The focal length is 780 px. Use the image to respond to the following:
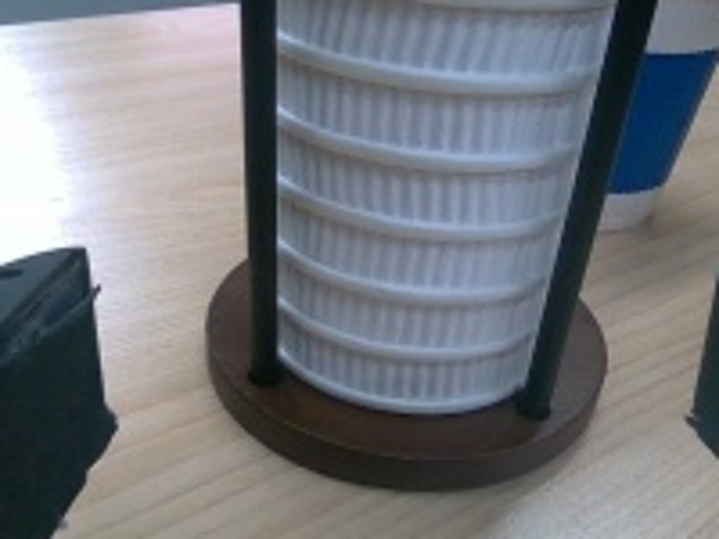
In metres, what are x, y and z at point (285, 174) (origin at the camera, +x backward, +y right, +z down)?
(-0.166, -0.016, -0.020)

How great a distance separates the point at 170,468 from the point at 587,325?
118mm

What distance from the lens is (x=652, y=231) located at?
0.293 metres

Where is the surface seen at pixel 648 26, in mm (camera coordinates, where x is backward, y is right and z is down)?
(-136, 50, -42)

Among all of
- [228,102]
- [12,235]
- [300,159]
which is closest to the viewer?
[300,159]

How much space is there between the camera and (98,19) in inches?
19.58

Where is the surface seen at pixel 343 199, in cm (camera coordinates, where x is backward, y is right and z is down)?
(-15.8, -0.3, -1.4)

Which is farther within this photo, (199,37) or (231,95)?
(199,37)

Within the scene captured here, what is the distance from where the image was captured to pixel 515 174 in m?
0.153

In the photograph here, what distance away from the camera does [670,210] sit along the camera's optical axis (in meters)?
0.311

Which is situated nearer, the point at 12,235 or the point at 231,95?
the point at 12,235

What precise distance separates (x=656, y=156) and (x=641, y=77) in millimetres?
33

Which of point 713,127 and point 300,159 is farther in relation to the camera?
point 713,127

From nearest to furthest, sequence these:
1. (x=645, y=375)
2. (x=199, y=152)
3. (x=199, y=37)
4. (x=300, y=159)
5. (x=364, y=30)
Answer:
(x=364, y=30), (x=300, y=159), (x=645, y=375), (x=199, y=152), (x=199, y=37)

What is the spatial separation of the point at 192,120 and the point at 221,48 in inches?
4.53

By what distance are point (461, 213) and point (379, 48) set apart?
0.117 feet

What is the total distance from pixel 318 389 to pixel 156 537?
50 millimetres

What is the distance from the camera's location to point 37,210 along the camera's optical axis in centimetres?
27.7

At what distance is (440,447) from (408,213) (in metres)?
0.054

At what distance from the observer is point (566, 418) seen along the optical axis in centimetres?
18.3

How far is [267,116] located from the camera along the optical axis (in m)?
0.153

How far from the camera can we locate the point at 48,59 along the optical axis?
1.394 feet

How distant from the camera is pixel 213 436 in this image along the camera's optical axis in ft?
0.608
